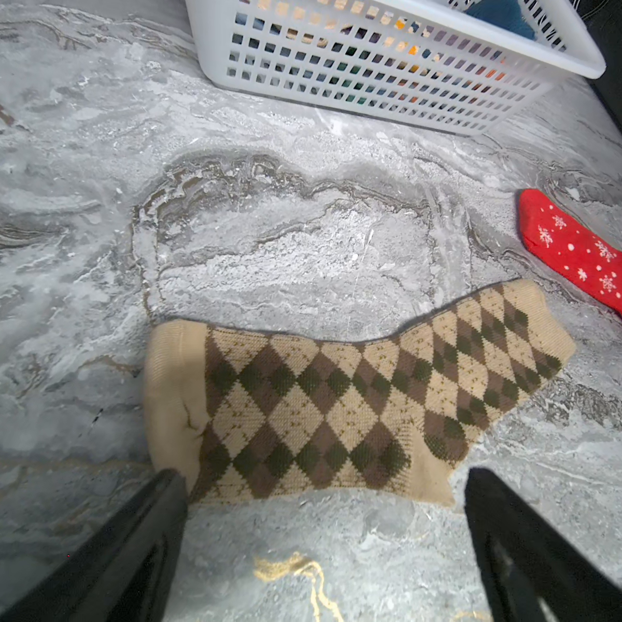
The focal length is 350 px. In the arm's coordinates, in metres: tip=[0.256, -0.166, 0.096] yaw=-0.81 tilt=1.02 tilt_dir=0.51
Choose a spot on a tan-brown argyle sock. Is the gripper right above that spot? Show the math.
Tan-brown argyle sock: at (274, 415)
Where the gripper would land: (261, 495)
Error right in the image ≈ 0.004 m
Error up in the image ≈ 0.035 m
Image right, in the arm's axes = (cos(yaw), sin(yaw)) = (cos(-0.81), sin(-0.81)) = (0.689, -0.724)
Image up, in the arm's axes = (-sin(yaw), cos(yaw)) = (0.724, 0.689)
Move = error right × image right + error up × image up = 0.004 × (0.689, -0.724) + 0.035 × (0.724, 0.689) = (0.028, 0.021) m
Goal = tip + move = (0.256, -0.166) + (0.028, 0.021) = (0.284, -0.145) m
Distance to move = √(0.028² + 0.021²) = 0.035 m
Lined up (within 0.02 m)? 0.035 ≥ 0.02, so no
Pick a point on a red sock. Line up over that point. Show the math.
Red sock: at (620, 277)
Where the gripper would land: (261, 495)
Error right in the image ≈ 0.340 m
Error up in the image ≈ 0.177 m
Image right, in the arm's axes = (cos(yaw), sin(yaw)) = (cos(-0.81), sin(-0.81)) = (0.689, -0.724)
Image up, in the arm's axes = (-sin(yaw), cos(yaw)) = (0.724, 0.689)
Move = error right × image right + error up × image up = 0.340 × (0.689, -0.724) + 0.177 × (0.724, 0.689) = (0.362, -0.124) m
Goal = tip + move = (0.256, -0.166) + (0.362, -0.124) = (0.618, -0.290) m
Distance to move = √(0.362² + (-0.124)²) = 0.383 m
Lined up already (within 0.02 m)? 0.383 ≥ 0.02, so no
